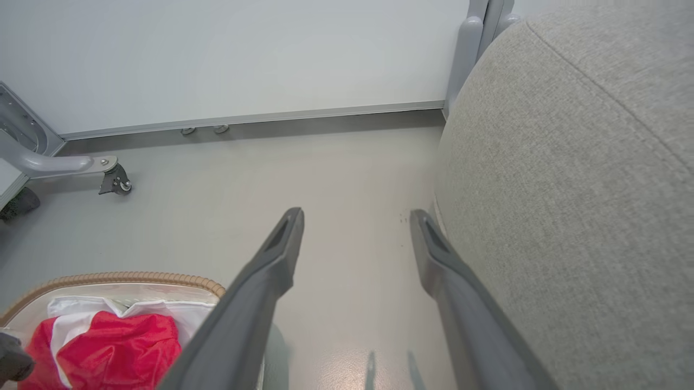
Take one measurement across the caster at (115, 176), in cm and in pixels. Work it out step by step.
True size ≈ 6.1 cm
Edge pixels: (115, 193), (116, 164)
Size in pixels = √((116 − 115)² + (193 − 164)²) = 29 px
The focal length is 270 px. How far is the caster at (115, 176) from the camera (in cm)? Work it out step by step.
Distance = focal length × true size / size in pixels = 270 × 6.1 / 29 = 56.8 cm
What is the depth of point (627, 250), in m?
0.112
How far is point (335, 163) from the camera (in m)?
0.582
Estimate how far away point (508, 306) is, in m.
0.179
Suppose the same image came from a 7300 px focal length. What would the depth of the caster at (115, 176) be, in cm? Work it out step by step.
Distance = focal length × true size / size in pixels = 7300 × 6.1 / 29 = 1535.5 cm
